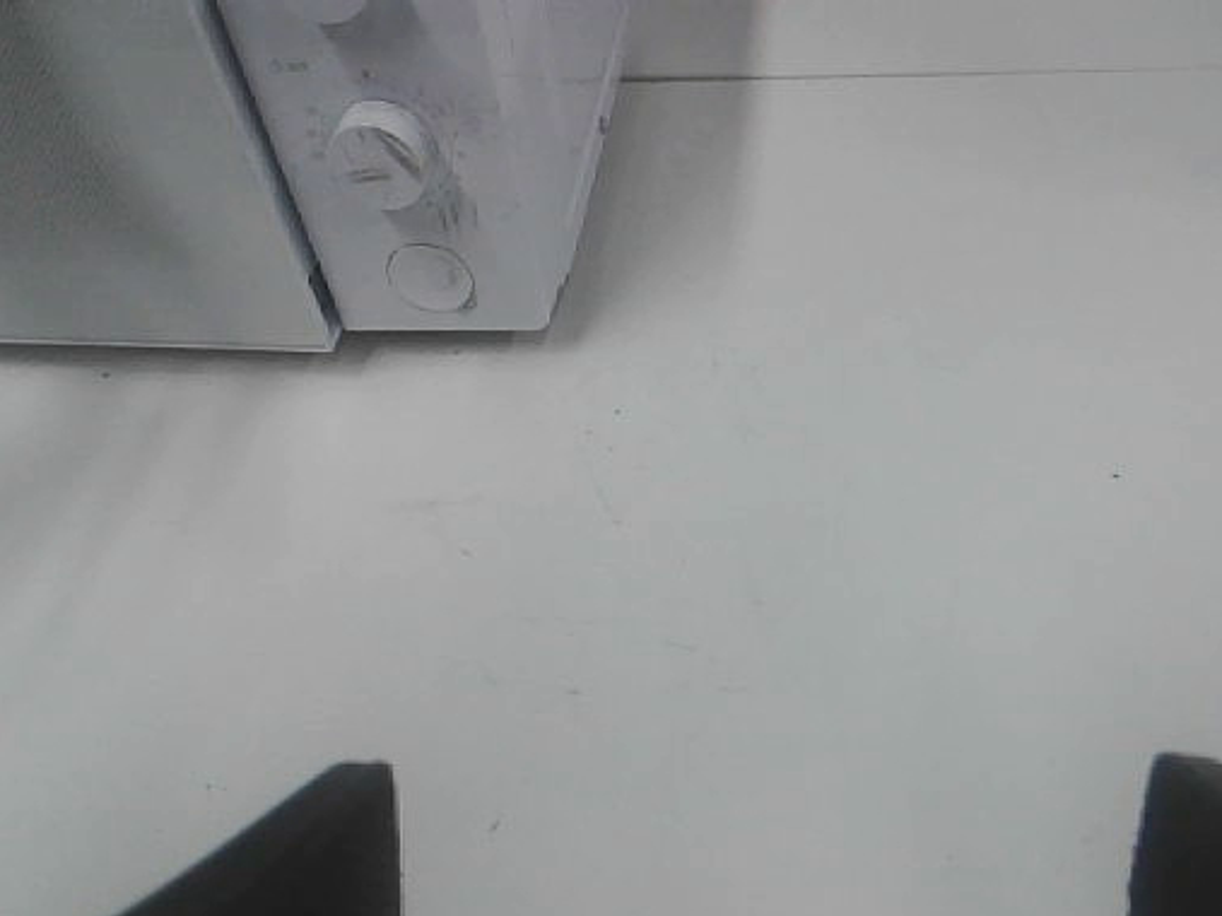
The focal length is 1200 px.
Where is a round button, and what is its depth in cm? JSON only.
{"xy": [432, 278], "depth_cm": 51.0}
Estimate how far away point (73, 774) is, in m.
0.410
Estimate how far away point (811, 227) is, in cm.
60.2
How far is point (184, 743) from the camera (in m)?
0.416
